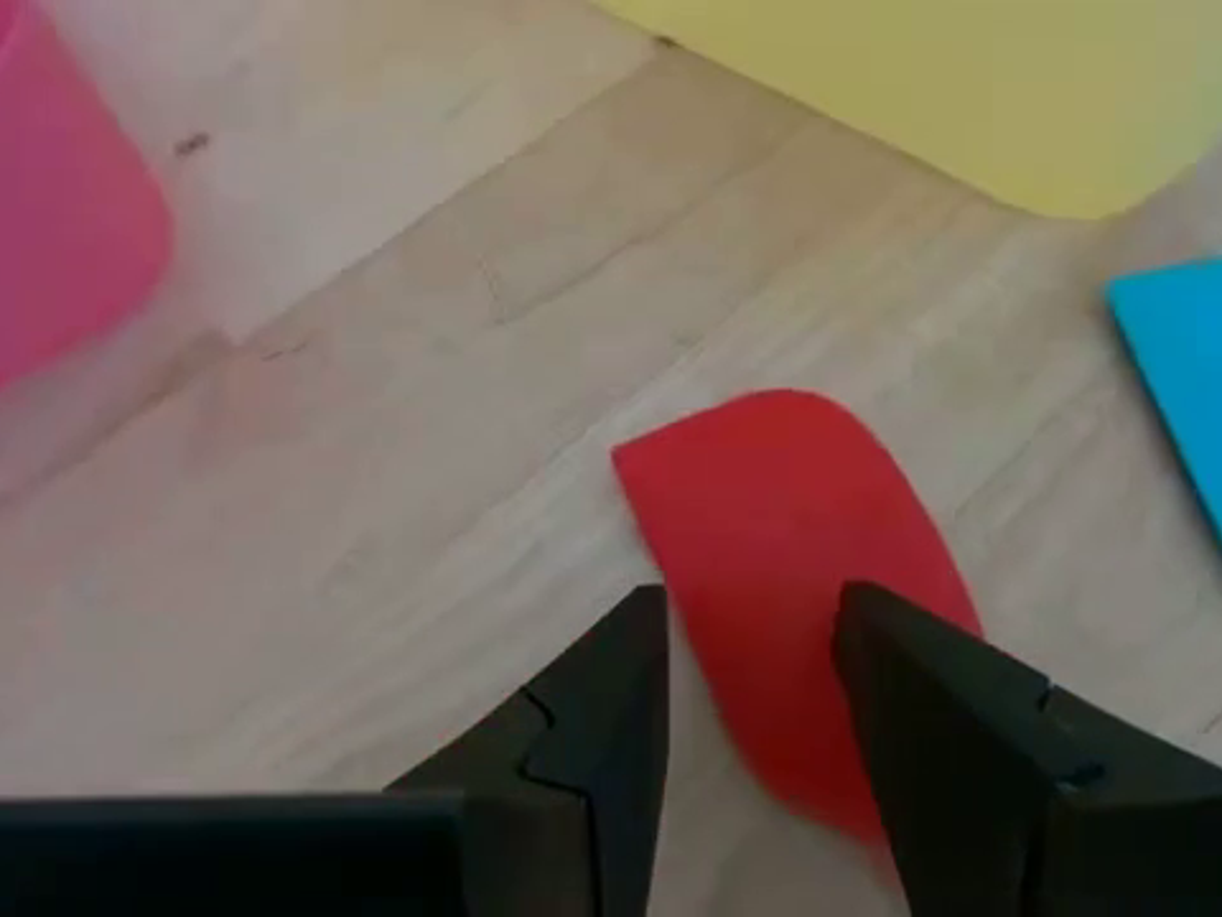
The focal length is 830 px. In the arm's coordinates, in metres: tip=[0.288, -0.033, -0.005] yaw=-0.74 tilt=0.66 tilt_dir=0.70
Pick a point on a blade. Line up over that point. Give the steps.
Blade: at (793, 574)
Where the gripper would land: (747, 613)
Gap right in the picture ≈ 0.006 m
Gap up in the picture ≈ 0.005 m
Picture right, in the arm's axes = (cos(yaw), sin(yaw)) = (cos(-0.74), sin(-0.74)) = (0.738, -0.674)
Picture up, in the arm's axes = (-sin(yaw), cos(yaw)) = (0.674, 0.738)
Move = gap right · picture right + gap up · picture up = 0.006 · (0.738, -0.674) + 0.005 · (0.674, 0.738) = (0.008, 0.000) m
Goal = tip + move = (0.288, -0.033) + (0.008, 0.000) = (0.296, -0.033) m
Distance to move = √(0.008² + 0.000²) = 0.008 m
Already lined up (within 0.02 m)? 0.008 < 0.02, so yes
